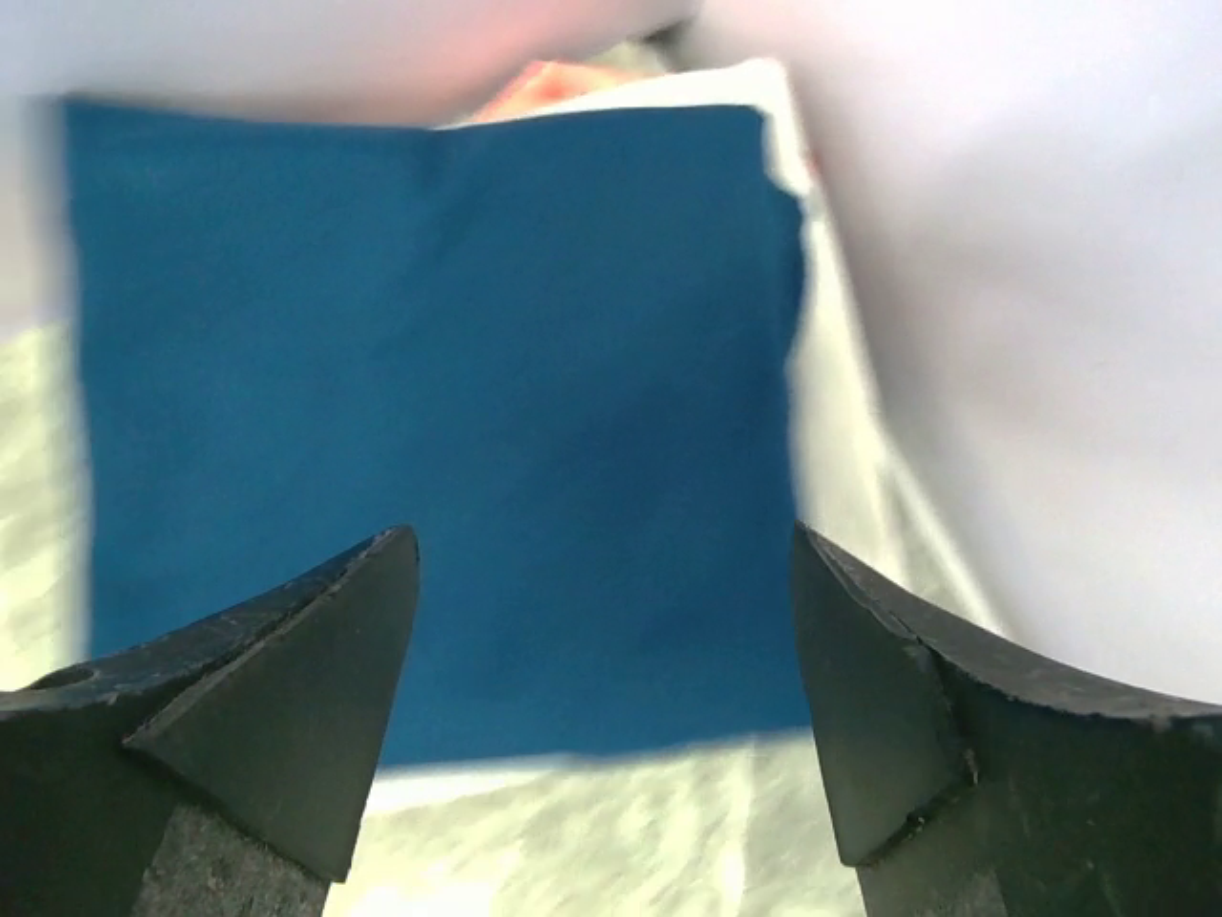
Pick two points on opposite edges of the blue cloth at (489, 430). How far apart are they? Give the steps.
True size ~ 21.5 cm
Opposite edges: (89, 434), (786, 428)
Apparent size = sqrt((786 - 89)**2 + (434 - 428)**2) = 697 px
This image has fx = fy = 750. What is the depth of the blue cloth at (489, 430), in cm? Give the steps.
Distance from the camera = focal length * true size / apparent size = 750 * 21.5 / 697 = 23.1 cm
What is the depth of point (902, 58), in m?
0.25
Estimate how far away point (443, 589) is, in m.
0.23
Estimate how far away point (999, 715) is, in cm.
6.4
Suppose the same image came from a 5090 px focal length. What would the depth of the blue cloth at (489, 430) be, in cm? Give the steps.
Distance from the camera = focal length * true size / apparent size = 5090 * 21.5 / 697 = 157.0 cm
